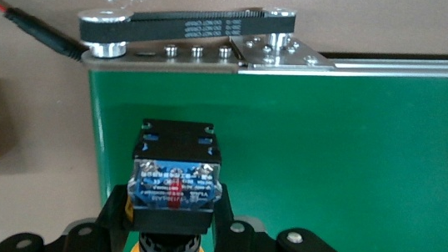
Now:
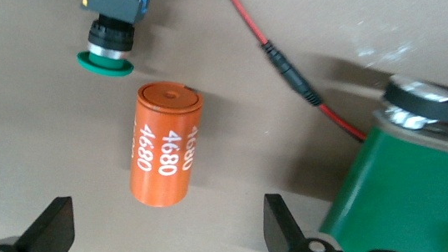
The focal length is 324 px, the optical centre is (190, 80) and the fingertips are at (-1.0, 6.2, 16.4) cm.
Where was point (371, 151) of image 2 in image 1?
[93, 91]
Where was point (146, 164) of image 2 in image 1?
out of view
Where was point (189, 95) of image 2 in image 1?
out of view
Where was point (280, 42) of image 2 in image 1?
[28, 8]
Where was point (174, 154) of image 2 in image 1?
out of view
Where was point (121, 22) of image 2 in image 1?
out of view
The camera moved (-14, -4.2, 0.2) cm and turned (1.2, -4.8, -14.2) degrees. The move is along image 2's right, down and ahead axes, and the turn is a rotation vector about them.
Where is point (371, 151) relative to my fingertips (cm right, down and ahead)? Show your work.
Match in image 1: (93, 91)
Lens distortion: small
Without the rotation = (93, 91) rotated by (-1.2, 4.8, 14.2) degrees = (121, 77)
Parallax in x = 121 - 371 = -250 px
Pixels from centre = 121 - 190 = -69 px
Depth = (focal length * move right - pixels from centre * move ahead) / parallax = (324 * (-14) - (-69) * 0.2) / (-250) = (-4536 - (-13.8)) / (-250) = -4522.2 / (-250) = 18.1 cm
Right of the camera = (x - centre x) * depth / focal length = (371 - 190) * 18.1 / 324 = 10.1 cm
Down from the camera = (y - centre y) * depth / focal length = (151 - 80) * 18.1 / 324 = 4.0 cm
Offset = (right, down, depth) - fingertips = (10.1, 4.0, 18.1) - (-1.0, 6.2, 16.4) = (11.1, -2.2, 1.7) cm
Between the fingers? no
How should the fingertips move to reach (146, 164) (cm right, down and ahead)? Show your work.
Match in image 1: out of view, so can't triangulate
Depth by eye ≈ 22.3 cm
Right of the camera = (x - centre x) * depth / focal length = (146 - 190) * 22.3 / 324 = -3.0 cm
Down from the camera = (y - centre y) * depth / focal length = (164 - 80) * 22.3 / 324 = 5.8 cm
Offset = (right, down, depth) - fingertips = (-3.0, 5.8, 22.3) - (-1.0, 6.2, 16.4) = (-2.0, -0.4, 5.9) cm
Between the fingers? no
